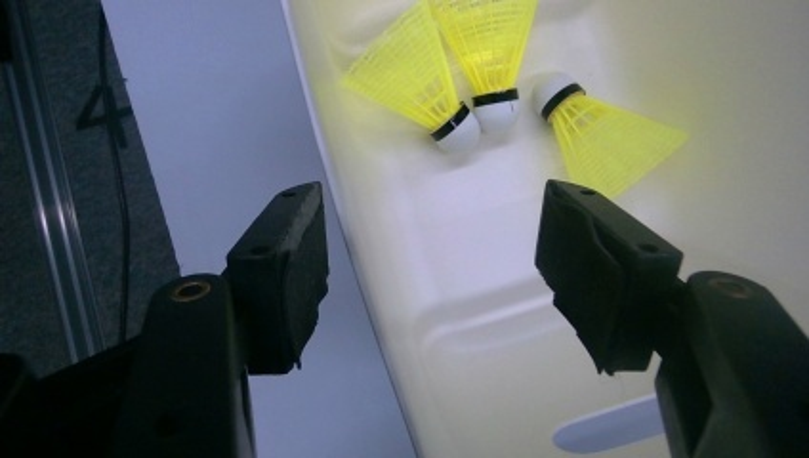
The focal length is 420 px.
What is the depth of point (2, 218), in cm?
87.4
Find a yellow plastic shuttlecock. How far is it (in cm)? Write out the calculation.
Location: (617, 144)
Opposite edges: (536, 111), (651, 168)
Apparent size = √((651 − 536)² + (168 − 111)²) = 128 px
Real size ≈ 7.0 cm
Distance = focal length × real size ÷ apparent size = 420 × 7.0 ÷ 128 = 23.0 cm
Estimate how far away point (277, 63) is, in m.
0.263
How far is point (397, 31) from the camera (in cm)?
20.7
